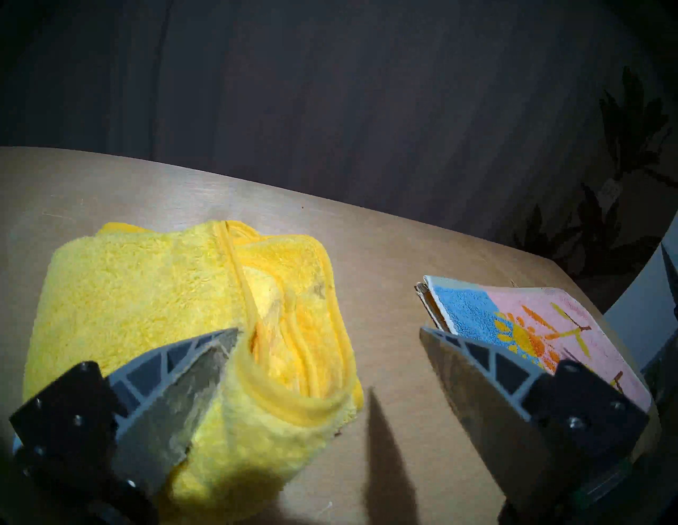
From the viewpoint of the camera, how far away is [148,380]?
7.0cm

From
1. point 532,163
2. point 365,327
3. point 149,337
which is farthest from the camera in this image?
point 532,163

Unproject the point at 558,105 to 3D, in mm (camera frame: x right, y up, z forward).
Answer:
(889, 619, 818)

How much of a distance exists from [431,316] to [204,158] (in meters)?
0.880

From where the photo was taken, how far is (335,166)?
903mm

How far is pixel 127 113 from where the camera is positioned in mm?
674

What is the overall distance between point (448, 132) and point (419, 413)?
0.952 meters

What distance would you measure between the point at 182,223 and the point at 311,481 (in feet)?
0.787

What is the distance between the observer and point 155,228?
22.5 centimetres

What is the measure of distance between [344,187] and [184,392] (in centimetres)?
94.2

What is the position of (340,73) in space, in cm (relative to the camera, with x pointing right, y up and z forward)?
(1.8, 56.3, 72.0)

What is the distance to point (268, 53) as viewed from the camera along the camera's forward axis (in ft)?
2.181

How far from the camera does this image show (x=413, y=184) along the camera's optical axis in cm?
97.1

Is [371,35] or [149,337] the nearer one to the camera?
[149,337]

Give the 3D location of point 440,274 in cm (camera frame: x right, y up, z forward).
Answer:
(13.9, -1.8, 33.3)

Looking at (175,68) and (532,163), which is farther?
(532,163)

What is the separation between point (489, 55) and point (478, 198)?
1.776ft

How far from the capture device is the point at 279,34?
0.635 metres

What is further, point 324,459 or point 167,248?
point 167,248

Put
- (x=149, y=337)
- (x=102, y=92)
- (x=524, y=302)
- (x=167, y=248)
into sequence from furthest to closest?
1. (x=102, y=92)
2. (x=524, y=302)
3. (x=167, y=248)
4. (x=149, y=337)

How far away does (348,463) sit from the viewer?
0.134 meters

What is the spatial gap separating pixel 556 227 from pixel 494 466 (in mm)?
1540

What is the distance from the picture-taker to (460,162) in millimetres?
936
